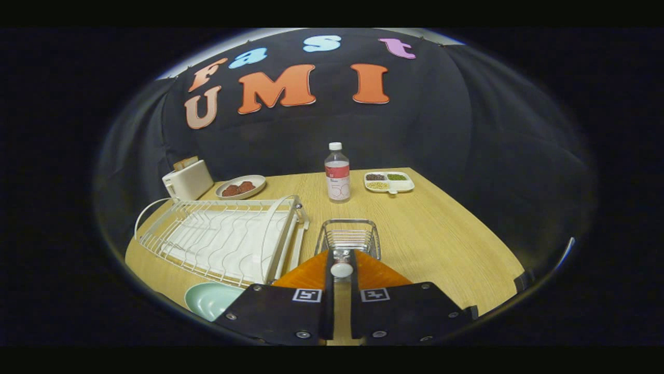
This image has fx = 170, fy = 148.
(1) Compute the depth of the spot at (281,215) in camera coordinates.
(1) 1315 millimeters
(2) 885 millimeters
(3) 401 millimeters
(4) 596 millimeters
Solution: 3
(2) How far away does the spot at (330,189) sit from the point where this was shot?
(1) 443 millimeters
(2) 654 millimeters
Solution: 1
(3) how far behind the spot at (386,208), depth-wise, is the spot at (431,130)?
(1) 292 millimeters
(2) 175 millimeters
Solution: 2
(4) Is the spot at (238,222) nearer the camera than the spot at (229,103) is?
(1) No
(2) Yes
Solution: 2
(5) Are the camera and the spot at (229,148) less than 300 millimeters apart?
(1) Yes
(2) No
Solution: 2
(6) What's the 3D distance the spot at (386,208) to the spot at (229,148)?
(1) 686 millimeters
(2) 1210 millimeters
Solution: 1
